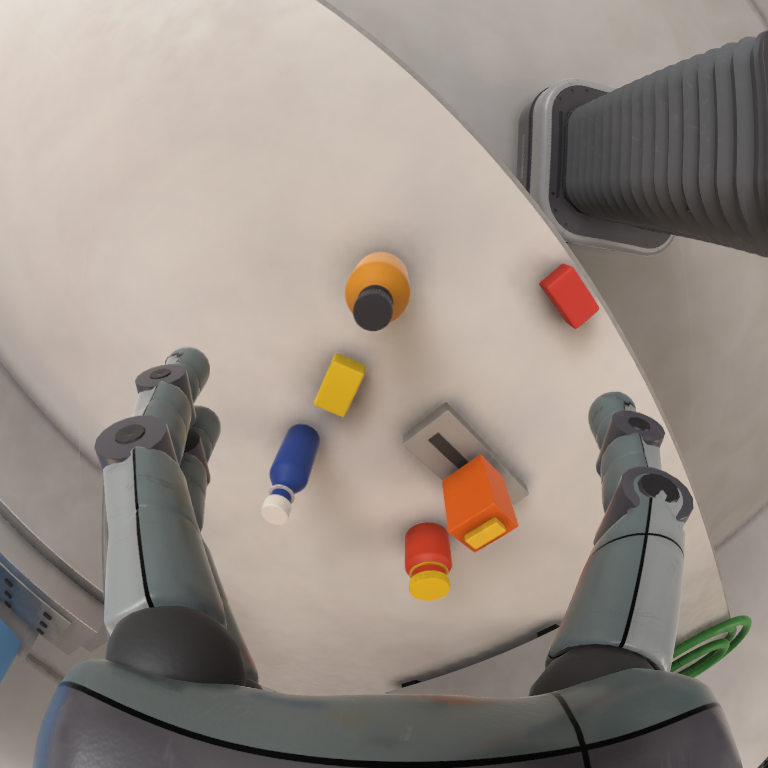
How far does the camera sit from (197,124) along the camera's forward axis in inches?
12.73

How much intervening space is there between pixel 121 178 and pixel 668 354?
1.741m

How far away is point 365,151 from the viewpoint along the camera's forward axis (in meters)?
0.340

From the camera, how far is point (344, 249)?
0.384m

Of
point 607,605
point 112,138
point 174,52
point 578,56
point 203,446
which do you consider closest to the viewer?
point 607,605

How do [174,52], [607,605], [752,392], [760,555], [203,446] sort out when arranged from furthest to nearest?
[760,555] > [752,392] > [174,52] > [203,446] > [607,605]

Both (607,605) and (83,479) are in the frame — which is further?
(83,479)

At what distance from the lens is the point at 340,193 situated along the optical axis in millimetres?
359

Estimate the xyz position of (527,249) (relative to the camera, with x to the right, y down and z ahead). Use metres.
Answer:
(0.151, -0.141, 0.375)

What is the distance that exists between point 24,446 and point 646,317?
5.874 ft

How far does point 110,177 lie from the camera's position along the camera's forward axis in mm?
344

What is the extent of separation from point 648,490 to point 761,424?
7.900 ft

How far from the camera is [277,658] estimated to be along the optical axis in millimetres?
784

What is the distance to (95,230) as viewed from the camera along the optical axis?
0.371 metres

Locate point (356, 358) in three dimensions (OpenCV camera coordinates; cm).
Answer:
(-3.1, -2.9, 43.6)

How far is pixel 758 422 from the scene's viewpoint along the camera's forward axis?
140.5cm

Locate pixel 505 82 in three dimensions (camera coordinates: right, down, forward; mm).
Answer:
(380, -943, 927)

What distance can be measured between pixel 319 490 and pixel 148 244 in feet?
1.276

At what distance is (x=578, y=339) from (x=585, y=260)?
0.951m

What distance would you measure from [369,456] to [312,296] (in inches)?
8.39

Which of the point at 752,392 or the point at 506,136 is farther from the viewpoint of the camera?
the point at 752,392

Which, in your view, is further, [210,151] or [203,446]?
[210,151]

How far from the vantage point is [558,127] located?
0.778 metres
